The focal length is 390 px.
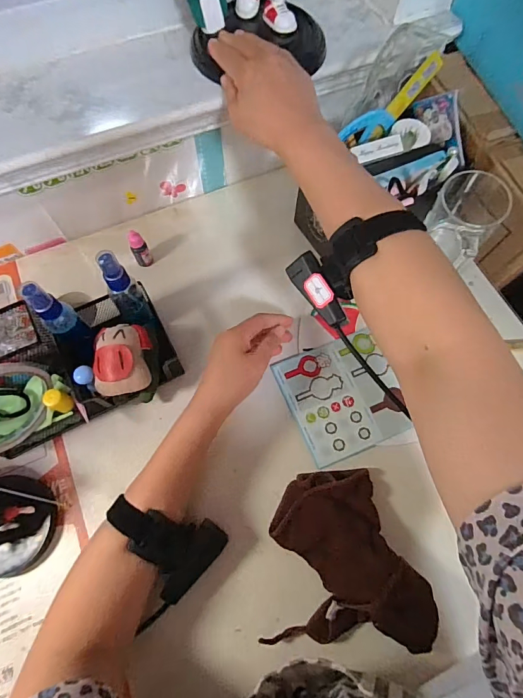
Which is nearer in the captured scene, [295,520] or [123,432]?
[295,520]

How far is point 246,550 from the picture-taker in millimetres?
389

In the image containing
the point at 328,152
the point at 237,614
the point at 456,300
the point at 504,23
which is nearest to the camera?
the point at 456,300

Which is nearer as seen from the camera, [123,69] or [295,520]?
[295,520]

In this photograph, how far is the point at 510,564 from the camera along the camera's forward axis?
0.193m

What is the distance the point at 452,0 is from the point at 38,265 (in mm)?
588

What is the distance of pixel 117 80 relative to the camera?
1.344 feet

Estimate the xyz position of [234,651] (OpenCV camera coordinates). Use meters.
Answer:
(-0.025, 0.271, 0.350)

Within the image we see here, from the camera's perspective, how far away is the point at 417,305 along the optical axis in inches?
10.30

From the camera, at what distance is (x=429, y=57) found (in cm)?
42.0

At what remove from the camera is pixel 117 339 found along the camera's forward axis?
0.392 m

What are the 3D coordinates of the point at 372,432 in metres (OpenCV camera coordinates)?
(0.120, 0.090, 0.422)

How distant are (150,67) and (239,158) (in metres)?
0.148

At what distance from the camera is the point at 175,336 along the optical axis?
18.39 inches

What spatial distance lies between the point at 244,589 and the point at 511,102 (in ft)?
1.930

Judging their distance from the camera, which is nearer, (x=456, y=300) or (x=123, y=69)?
(x=456, y=300)

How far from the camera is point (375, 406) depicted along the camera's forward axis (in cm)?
43.0

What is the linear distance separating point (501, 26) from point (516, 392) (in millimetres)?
418

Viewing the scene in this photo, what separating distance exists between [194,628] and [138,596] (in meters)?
0.075

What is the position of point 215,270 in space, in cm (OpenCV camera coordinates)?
(-6.1, -10.2, 51.0)

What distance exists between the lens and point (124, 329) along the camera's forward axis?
0.398 meters

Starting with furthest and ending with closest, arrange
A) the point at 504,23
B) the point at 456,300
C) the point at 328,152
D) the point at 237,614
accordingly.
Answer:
the point at 504,23 → the point at 237,614 → the point at 328,152 → the point at 456,300
